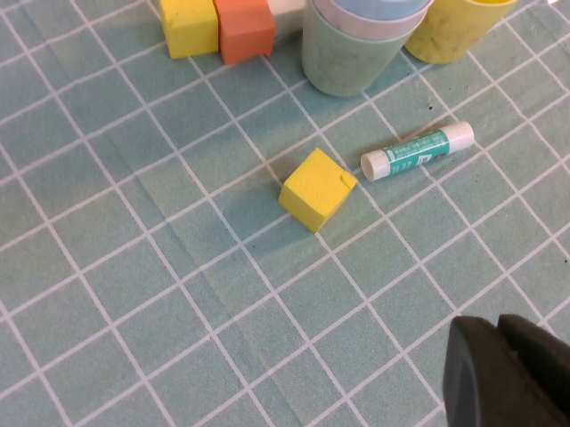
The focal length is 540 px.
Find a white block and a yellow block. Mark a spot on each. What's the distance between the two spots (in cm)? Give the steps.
White block: at (286, 17), depth ≈ 40.1 cm
Yellow block: at (319, 186), depth ≈ 34.8 cm
Gap across the image ≈ 12.9 cm
Depth gap = 40.1 − 34.8 = 5.3 cm
Straight-line distance = √(gap across the image² + depth gap²) = √(12.9² + 5.3²) = 13.9 cm
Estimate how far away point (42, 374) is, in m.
0.325
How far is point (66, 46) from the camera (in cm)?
39.6
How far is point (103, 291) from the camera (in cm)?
34.5
